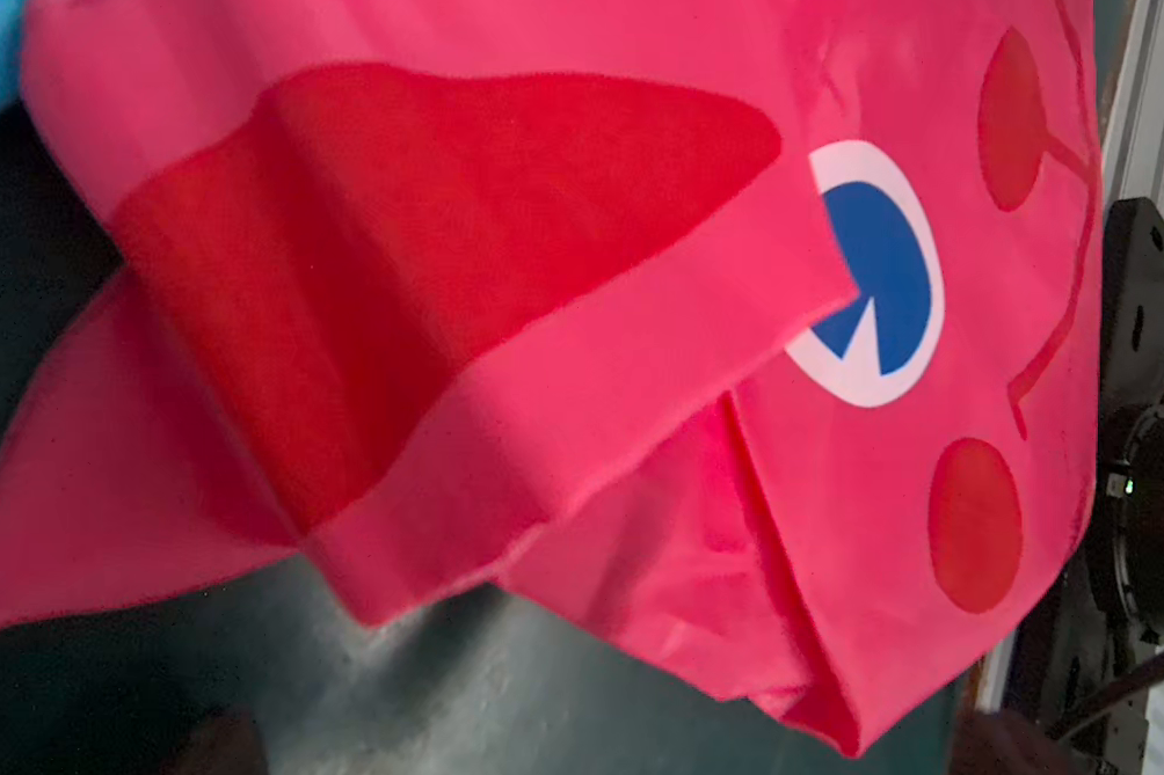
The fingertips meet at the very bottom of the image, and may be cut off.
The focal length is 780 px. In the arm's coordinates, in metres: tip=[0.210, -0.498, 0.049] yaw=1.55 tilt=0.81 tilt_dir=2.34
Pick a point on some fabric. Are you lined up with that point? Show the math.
Fabric: pixel (797, 505)
Spot straight below the gripper: (490, 683)
Gap right in the picture: about 0.042 m
Gap up in the picture: about 0.025 m
Picture right, in the arm's axes = (cos(yaw), sin(yaw)) = (cos(1.55), sin(1.55)) = (0.021, 1.000)
Picture up, in the arm's axes = (-sin(yaw), cos(yaw)) = (-1.000, 0.021)
Move = gap right * picture right + gap up * picture up = 0.042 * (0.021, 1.000) + 0.025 * (-1.000, 0.021) = (-0.024, 0.043) m
Target = tip + move = (0.210, -0.498) + (-0.024, 0.043) = (0.186, -0.455) m
Distance to move = sqrt((-0.024)^2 + 0.043^2) = 0.049 m
Lined up (within 0.02 m)? 0.049 >= 0.02, so no
